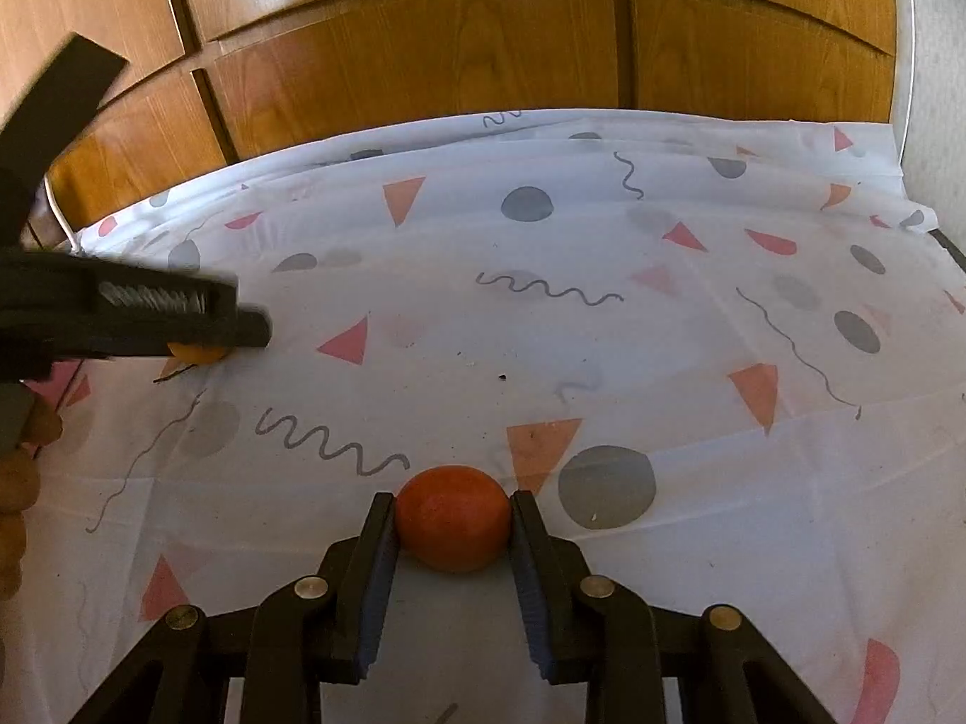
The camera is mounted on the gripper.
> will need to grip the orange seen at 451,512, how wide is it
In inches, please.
1.1 inches
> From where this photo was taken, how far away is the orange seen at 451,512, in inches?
4.1 inches
